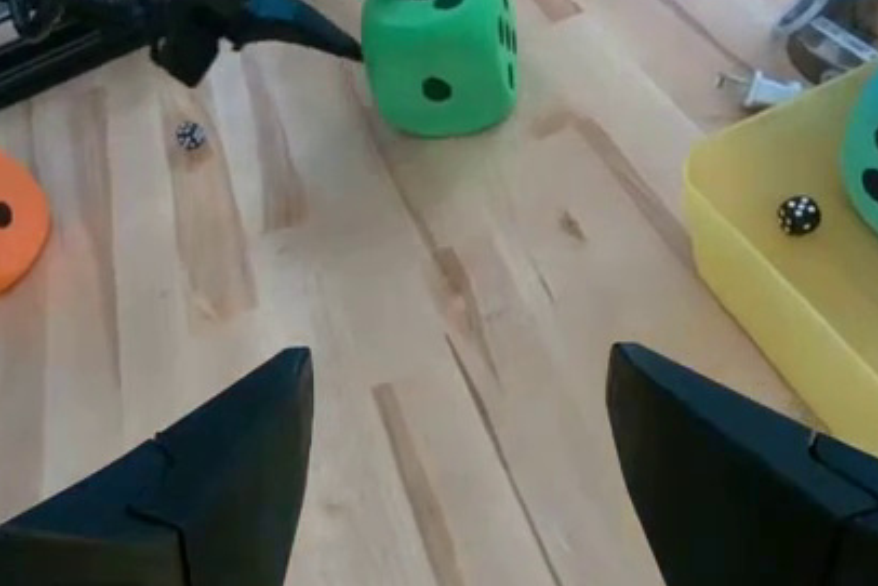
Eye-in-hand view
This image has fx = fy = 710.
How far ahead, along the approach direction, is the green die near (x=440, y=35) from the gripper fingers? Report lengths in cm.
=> ~30 centimeters
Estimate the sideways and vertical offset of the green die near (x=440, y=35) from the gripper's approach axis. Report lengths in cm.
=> 1 centimeter right, 4 centimeters up
